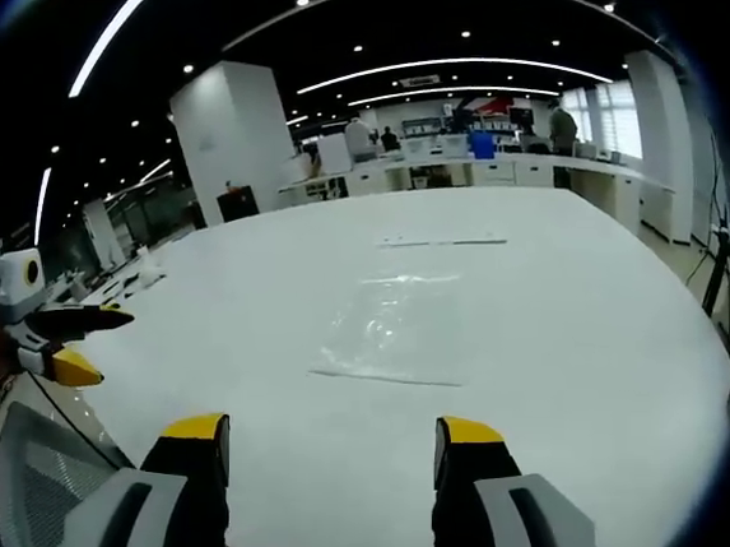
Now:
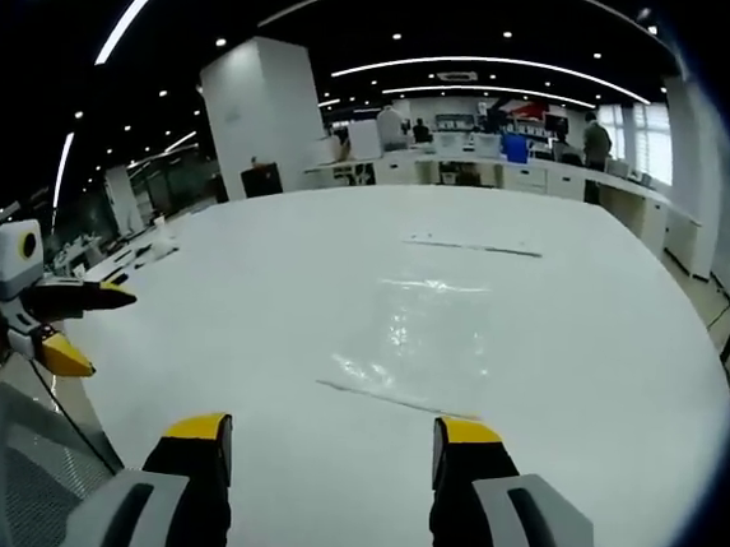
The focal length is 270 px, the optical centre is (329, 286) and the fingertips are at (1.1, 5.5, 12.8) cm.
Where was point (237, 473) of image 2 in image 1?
[235, 474]
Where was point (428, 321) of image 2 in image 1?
[405, 313]
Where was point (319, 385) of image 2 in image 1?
[310, 375]
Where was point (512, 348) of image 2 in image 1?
[485, 326]
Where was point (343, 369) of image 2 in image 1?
[330, 360]
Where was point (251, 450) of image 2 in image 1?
[251, 453]
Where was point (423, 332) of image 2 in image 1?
[401, 322]
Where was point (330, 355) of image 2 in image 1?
[317, 349]
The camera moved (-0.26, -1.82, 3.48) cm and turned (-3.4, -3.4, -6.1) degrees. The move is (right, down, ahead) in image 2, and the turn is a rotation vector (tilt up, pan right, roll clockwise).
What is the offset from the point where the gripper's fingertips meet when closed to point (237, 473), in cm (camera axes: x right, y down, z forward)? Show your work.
Same point in image 1: (235, 474)
Lens distortion: too large to triangulate
Depth: about 18.2 cm
Right of the camera: about -8.0 cm
Down from the camera: about 16.1 cm
From the fingertips = (right, down, depth) - fingertips = (-8.0, 16.1, 18.2) - (1.1, 5.5, 12.8) = (-9.1, 10.6, 5.4) cm
Between the fingers? no
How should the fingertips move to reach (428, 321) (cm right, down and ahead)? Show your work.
Same point in image 1: (405, 313)
Lens distortion: too large to triangulate
Depth: about 31.7 cm
Right of the camera: about 12.3 cm
Down from the camera: about 4.4 cm
From the fingertips = (right, down, depth) - fingertips = (12.3, 4.4, 31.7) - (1.1, 5.5, 12.8) = (11.2, -1.1, 18.9) cm
Between the fingers? no
